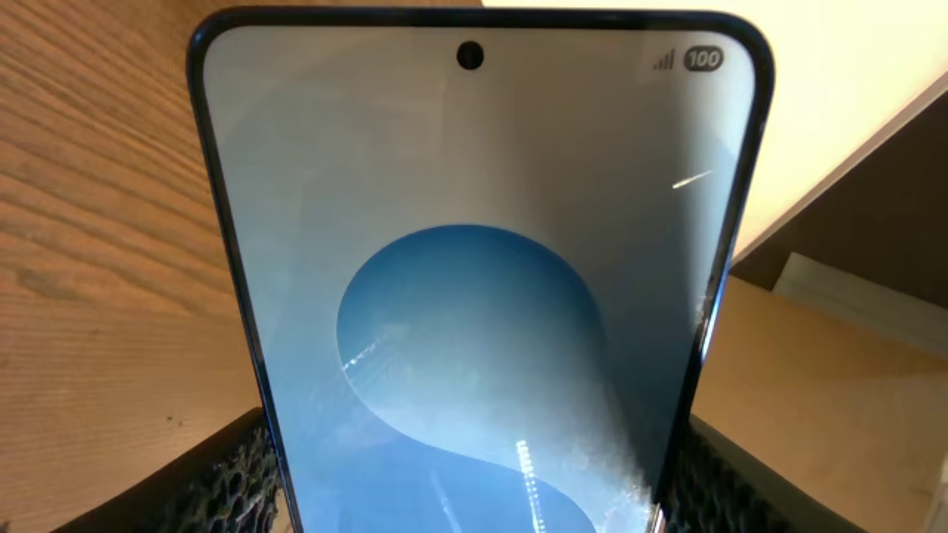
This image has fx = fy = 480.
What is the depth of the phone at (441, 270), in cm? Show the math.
True span ≈ 7.4 cm
Edges: (233, 270), (725, 270)
Span in the image = 725 − 233 = 492 px
Distance = focal length × true span ÷ span in the image = 480 × 7.4 ÷ 492 = 7.2 cm
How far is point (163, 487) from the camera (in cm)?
6.3
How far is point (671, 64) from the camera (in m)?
0.060
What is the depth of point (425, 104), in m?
0.063
